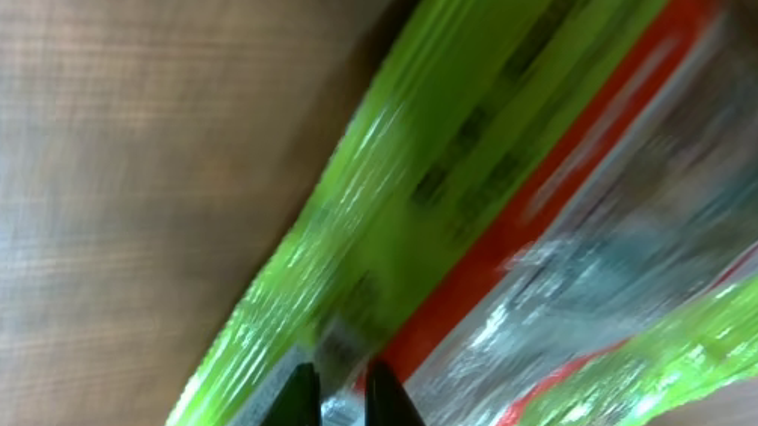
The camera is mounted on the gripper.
- left or right for the green packet at pixel <534, 15>
- Right.
- What vertical correction in the tool frame aligns the tool tip with the green packet at pixel <534, 15>?
- 67 mm up.
- tcp to the green packet at pixel <534, 15> along the approach axis, how far
- About 8 mm.
